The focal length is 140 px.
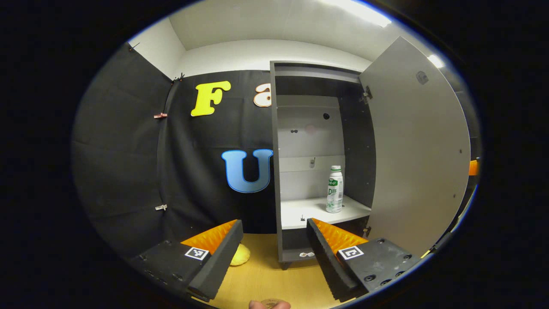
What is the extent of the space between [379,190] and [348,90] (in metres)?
0.529

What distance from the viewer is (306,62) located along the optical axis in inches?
15.58

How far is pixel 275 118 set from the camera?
37.4cm

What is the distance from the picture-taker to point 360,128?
1.661 ft

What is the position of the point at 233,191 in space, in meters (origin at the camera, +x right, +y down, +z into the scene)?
(-0.258, 0.257, 0.830)

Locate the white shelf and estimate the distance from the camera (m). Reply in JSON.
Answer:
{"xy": [300, 212], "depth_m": 0.499}

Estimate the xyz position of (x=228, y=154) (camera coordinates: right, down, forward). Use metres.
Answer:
(-0.287, -0.010, 0.835)

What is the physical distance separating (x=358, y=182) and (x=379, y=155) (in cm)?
20.3

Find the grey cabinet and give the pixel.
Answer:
[279,171]

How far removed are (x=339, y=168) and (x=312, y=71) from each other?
0.431 metres

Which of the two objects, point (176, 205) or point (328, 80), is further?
point (176, 205)

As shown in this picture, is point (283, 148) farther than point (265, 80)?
No

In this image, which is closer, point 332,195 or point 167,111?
point 332,195

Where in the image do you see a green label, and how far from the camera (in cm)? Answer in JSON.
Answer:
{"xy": [334, 190], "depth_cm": 45.8}

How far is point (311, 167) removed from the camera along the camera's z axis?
0.675 m

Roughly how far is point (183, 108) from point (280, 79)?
0.769m

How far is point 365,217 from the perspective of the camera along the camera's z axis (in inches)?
16.81

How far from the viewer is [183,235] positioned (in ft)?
2.343

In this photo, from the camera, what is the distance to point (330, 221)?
1.292ft

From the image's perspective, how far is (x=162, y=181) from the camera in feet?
2.322
